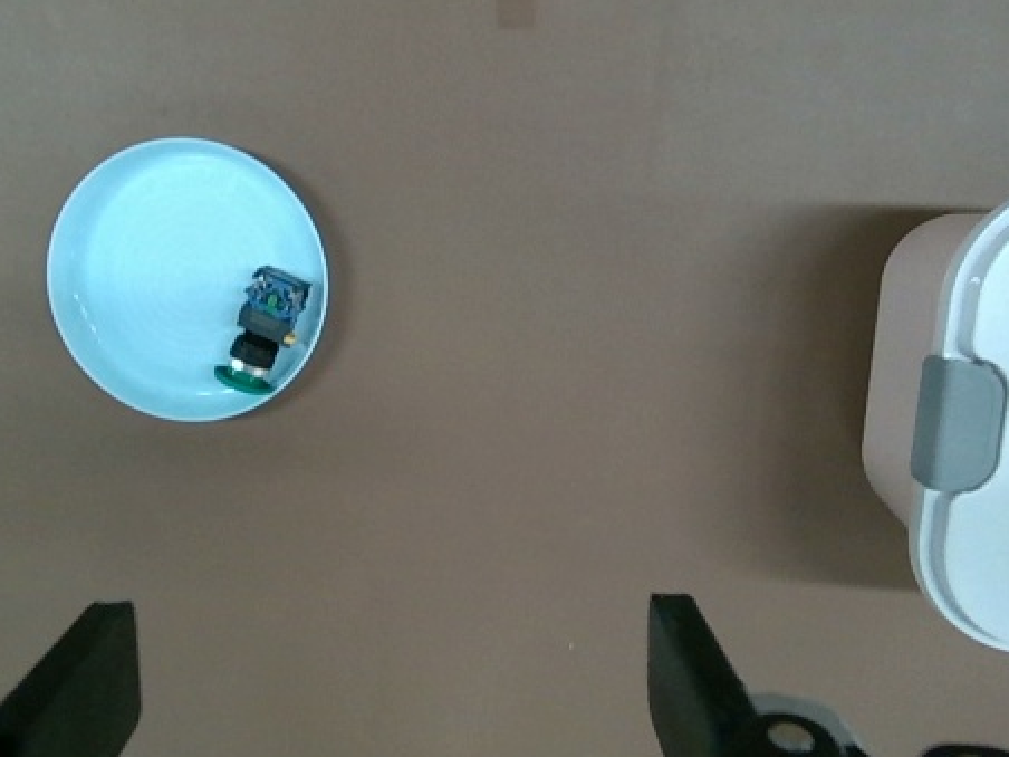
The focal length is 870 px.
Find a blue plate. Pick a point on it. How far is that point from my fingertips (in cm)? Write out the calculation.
Where the fingertips would meet: at (399, 613), depth ≈ 16.4 cm
Blue plate: at (143, 264), depth ≈ 57.4 cm
Ahead = object depth - fingertip depth = 57.4 - 16.4 = 41.0 cm
Right of the fingertips ≈ -19.5 cm
Down from the fingertips ≈ -7.7 cm
Distance = sqrt(ahead^2 + right^2 + down^2) = sqrt(41.0^2 + (-19.5)^2 + (-7.7)^2) = 46.0 cm
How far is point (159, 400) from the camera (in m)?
0.576
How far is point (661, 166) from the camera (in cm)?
55.1
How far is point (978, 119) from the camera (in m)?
0.537
